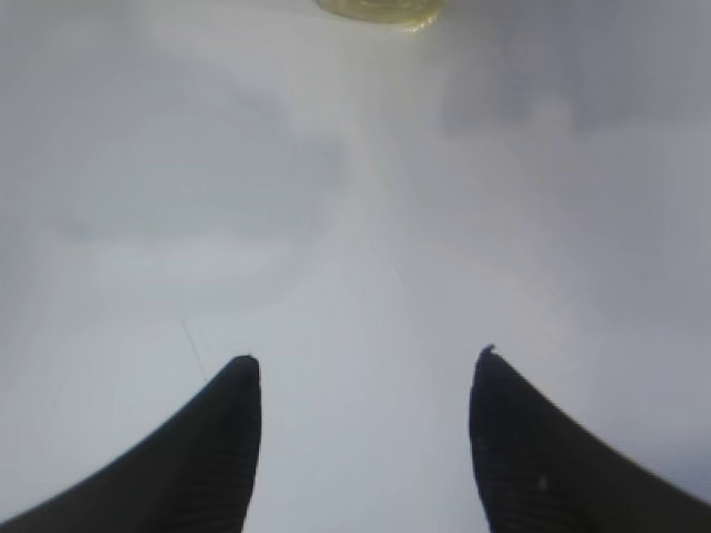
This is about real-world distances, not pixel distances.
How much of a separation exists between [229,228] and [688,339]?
21.9 cm

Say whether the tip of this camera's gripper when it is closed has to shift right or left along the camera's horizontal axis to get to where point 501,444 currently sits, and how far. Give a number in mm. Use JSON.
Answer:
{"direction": "right", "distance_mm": 24}

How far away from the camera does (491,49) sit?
236 millimetres

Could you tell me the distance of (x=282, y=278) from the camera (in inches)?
9.86

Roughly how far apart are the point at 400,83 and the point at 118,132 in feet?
0.408

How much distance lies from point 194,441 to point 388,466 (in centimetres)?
20.3

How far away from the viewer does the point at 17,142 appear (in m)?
0.239

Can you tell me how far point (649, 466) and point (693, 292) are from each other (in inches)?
3.48

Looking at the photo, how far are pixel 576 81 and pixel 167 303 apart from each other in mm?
207

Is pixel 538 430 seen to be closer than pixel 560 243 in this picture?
Yes

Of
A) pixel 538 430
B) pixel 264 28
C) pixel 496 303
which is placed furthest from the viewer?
pixel 496 303

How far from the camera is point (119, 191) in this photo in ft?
0.798

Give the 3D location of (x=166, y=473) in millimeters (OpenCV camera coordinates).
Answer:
(-26, 31, 75)

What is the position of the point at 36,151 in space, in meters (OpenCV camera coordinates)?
(-0.139, -0.042, 0.240)

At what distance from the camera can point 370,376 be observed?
10.20 inches

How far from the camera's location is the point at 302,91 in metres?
0.237

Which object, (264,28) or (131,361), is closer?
(264,28)

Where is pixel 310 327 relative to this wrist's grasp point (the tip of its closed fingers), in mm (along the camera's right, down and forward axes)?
(-23, 5, 134)

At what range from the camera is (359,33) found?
0.234 m

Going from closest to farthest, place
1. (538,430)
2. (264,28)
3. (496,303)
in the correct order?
(538,430) < (264,28) < (496,303)

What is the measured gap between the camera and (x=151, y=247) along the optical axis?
247 millimetres

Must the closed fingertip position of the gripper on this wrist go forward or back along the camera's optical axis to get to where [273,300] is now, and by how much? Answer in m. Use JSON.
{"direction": "forward", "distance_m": 0.132}

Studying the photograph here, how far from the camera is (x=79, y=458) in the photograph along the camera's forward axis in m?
0.264

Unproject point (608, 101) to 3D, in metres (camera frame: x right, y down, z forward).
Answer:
(0.110, -0.064, 0.240)

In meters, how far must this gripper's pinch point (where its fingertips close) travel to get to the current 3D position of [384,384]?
0.144

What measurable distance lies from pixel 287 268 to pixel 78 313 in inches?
3.85

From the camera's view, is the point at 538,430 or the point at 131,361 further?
the point at 131,361
